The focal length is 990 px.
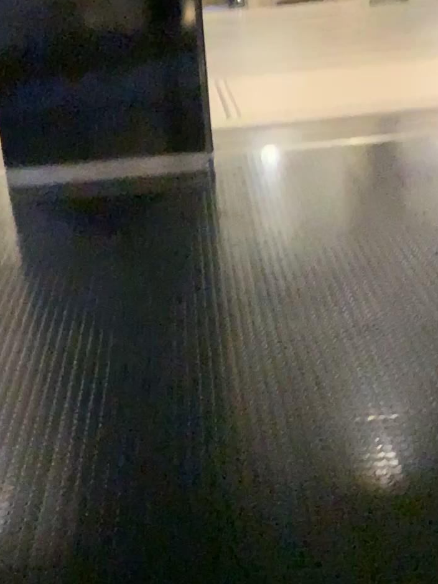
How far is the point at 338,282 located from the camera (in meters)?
3.53

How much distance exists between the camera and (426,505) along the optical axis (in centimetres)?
219

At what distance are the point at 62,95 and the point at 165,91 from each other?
516 mm

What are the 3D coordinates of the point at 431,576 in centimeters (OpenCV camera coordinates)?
(42, 56, 194)

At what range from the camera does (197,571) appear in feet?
6.57

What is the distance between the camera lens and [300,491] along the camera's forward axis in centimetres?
227

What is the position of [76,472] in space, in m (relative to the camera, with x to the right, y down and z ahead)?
(-0.35, 0.44, 2.40)

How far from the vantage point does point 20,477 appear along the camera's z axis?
93.8 inches

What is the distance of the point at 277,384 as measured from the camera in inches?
110

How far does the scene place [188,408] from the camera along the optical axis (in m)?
2.67

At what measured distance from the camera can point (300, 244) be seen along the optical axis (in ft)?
12.9

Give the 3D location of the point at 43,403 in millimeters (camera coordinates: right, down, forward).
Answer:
(-488, 310, 2743)

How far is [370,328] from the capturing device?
3.14m
